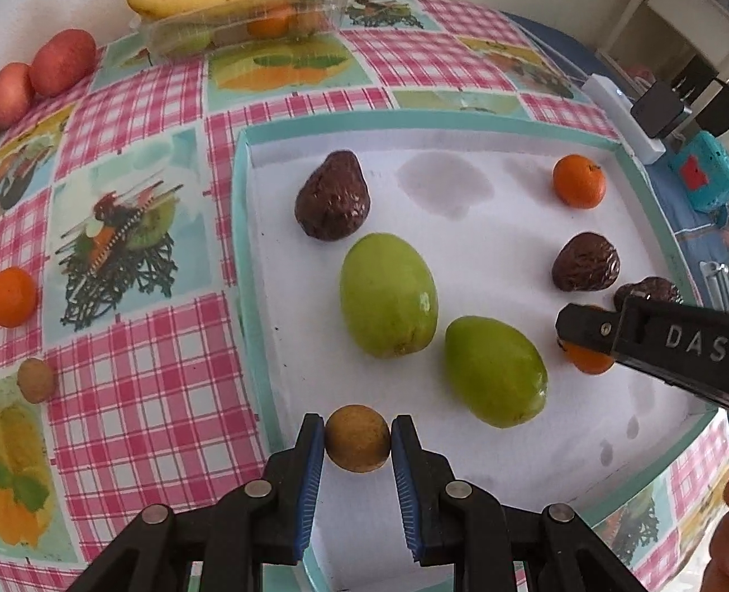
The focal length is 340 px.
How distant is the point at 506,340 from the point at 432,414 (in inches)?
1.81

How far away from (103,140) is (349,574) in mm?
300

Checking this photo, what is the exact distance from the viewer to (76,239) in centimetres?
15.0

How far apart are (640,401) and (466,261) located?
15.0 centimetres

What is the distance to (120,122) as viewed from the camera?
0.178m

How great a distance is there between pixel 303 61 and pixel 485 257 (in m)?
0.197

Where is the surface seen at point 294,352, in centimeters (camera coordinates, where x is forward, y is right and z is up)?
(14.4, -3.0, -2.4)

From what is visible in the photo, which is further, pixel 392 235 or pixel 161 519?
pixel 392 235

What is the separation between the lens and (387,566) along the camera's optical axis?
0.382ft

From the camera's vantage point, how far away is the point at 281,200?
0.169m

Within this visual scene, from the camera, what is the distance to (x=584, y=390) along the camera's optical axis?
0.513 ft

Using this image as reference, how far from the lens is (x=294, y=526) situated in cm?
6.1

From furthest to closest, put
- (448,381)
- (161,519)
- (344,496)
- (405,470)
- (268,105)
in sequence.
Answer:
(268,105), (448,381), (344,496), (405,470), (161,519)

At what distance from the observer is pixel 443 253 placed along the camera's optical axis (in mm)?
170

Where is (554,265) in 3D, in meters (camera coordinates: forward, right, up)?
(0.172, 0.107, 0.020)

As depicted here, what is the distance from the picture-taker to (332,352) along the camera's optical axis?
0.478 ft

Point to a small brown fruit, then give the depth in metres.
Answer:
(357,439), 0.109 metres

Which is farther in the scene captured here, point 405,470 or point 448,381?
point 448,381
